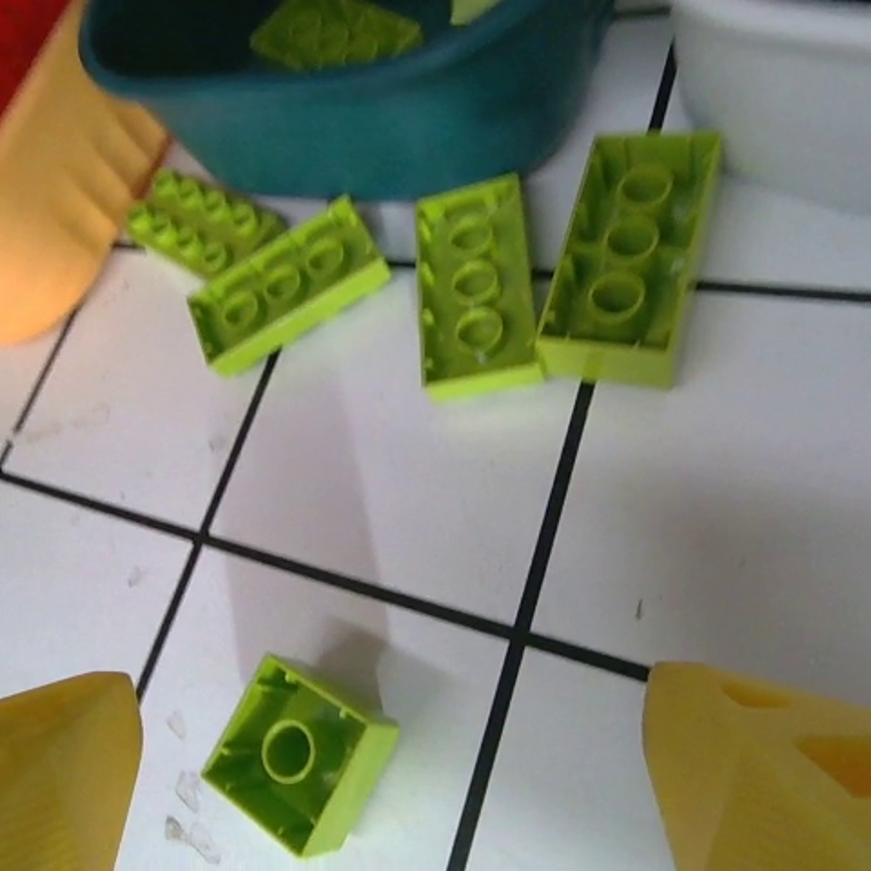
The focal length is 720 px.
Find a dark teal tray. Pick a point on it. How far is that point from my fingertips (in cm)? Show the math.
Where the fingertips would meet: pixel (387, 707), depth: about 9.3 cm
Dark teal tray: pixel (478, 104), depth: about 18.2 cm
Forward = object depth - fingertip depth = 18.2 - 9.3 = 8.9 cm
Right of the fingertips: about 2.5 cm
Down from the fingertips: about -12.1 cm
Distance = sqrt(forward^2 + right^2 + down^2) = sqrt(8.9^2 + 2.5^2 + (-12.1)^2) = 15.2 cm
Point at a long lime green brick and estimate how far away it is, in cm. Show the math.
Position in the image: (628, 271)
Edges: (601, 379), (654, 134)
Size in pixels = sqrt((654 - 601)^2 + (379 - 134)^2) = 251 px
Real size: about 6.5 cm
Distance from the camera = focal length * real size / size in pixels = 720 * 6.5 / 251 = 18.6 cm
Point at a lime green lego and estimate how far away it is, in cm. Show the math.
Position in the image: (322, 267)
Edges: (200, 339), (369, 237)
Size in pixels = sqrt((369 - 200)^2 + (339 - 237)^2) = 197 px
Real size: about 6.3 cm
Distance from the camera = focal length * real size / size in pixels = 720 * 6.3 / 197 = 23.0 cm
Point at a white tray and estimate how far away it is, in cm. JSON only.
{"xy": [826, 95], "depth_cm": 14.4}
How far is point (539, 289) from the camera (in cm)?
20.3
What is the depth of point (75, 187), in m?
0.252
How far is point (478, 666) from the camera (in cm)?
17.2
